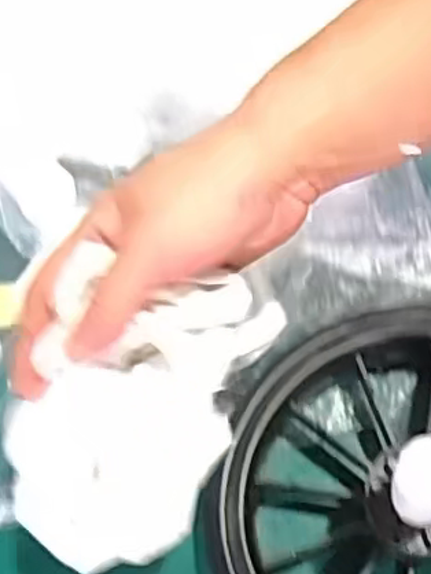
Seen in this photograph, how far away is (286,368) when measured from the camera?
462 mm

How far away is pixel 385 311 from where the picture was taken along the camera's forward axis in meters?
0.47

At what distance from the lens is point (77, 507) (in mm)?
412

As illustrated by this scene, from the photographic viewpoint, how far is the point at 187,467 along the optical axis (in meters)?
0.40

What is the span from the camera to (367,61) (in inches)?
13.13

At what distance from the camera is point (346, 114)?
34.2 centimetres

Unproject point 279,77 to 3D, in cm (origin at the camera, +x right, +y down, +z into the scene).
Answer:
(2.7, -8.4, 34.6)

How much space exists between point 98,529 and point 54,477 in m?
0.04

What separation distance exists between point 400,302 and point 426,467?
0.14 m

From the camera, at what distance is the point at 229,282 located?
1.245ft

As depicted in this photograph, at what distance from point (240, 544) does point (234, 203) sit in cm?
19.0

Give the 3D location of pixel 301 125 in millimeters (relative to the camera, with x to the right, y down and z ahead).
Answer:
(36, -64, 342)

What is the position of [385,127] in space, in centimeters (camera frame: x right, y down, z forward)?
(7.2, -6.7, 35.0)

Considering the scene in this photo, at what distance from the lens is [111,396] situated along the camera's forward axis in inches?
15.67

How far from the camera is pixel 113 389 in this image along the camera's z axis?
0.40 m
